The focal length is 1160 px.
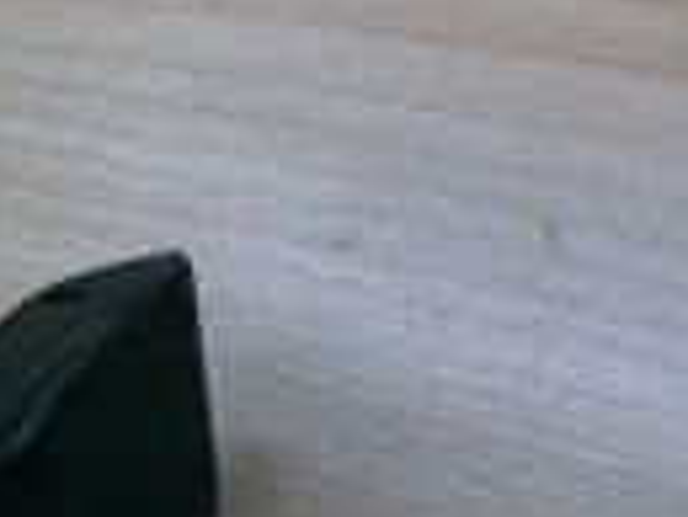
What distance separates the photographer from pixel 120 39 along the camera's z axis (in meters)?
0.13

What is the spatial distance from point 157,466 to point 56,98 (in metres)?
0.06

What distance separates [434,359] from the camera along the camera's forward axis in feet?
0.35

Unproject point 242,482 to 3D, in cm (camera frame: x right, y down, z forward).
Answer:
(-0.8, 1.9, 10.4)

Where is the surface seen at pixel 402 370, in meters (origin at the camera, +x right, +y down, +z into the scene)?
(0.006, 0.010, 0.106)

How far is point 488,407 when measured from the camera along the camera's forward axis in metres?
0.10

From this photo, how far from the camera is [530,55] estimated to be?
120mm

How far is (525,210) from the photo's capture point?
11.2 cm

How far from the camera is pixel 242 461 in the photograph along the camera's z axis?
0.345 feet

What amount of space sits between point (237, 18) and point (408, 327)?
0.04m

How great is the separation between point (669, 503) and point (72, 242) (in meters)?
0.06

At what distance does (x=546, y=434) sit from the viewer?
0.330 feet

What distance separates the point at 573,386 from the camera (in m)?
0.10

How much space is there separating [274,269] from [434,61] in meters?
0.03

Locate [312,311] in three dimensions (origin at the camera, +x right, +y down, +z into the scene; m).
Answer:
(-0.002, 0.005, 0.111)

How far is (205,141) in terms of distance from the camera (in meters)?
0.12
